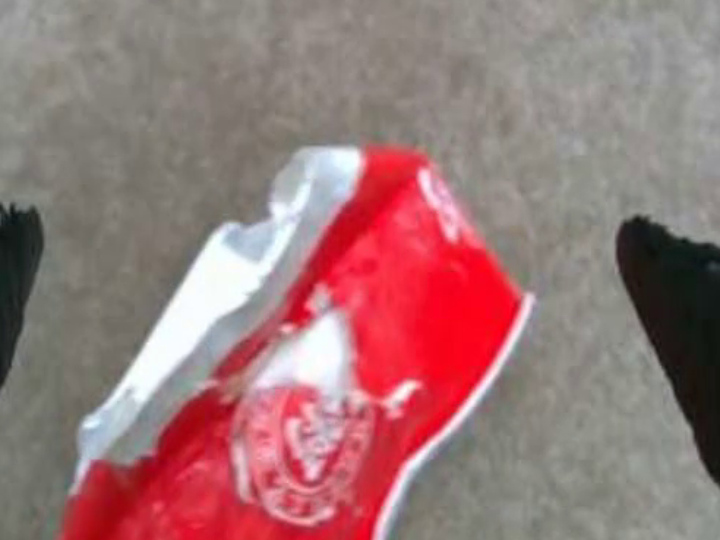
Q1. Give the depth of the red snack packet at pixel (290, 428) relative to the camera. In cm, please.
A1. 19.3 cm

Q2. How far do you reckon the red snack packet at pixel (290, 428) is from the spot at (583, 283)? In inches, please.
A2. 5.4 in

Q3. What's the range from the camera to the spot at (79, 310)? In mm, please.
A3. 224 mm

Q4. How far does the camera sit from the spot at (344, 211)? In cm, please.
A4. 19.7 cm

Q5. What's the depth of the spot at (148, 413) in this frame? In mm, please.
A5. 162 mm

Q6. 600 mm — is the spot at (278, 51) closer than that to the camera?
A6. yes

